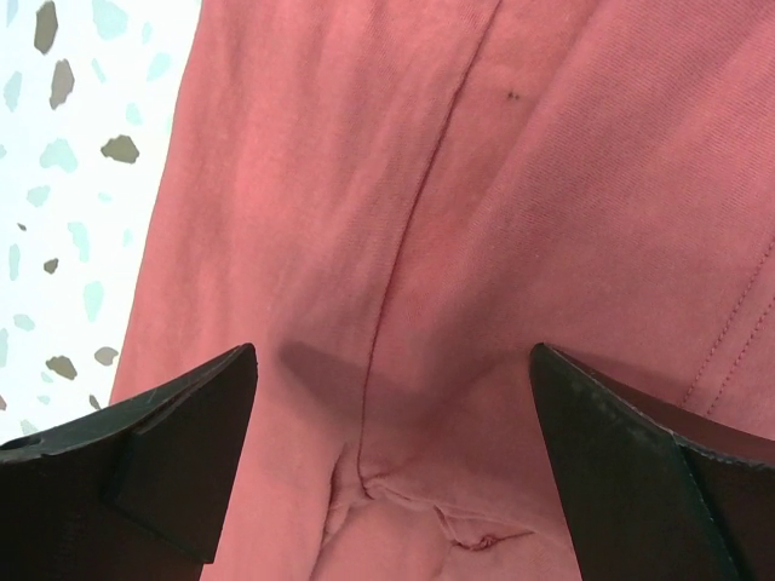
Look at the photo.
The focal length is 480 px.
Current distance from fingertips to the red cloth at (415, 190)? Answer: about 5 cm
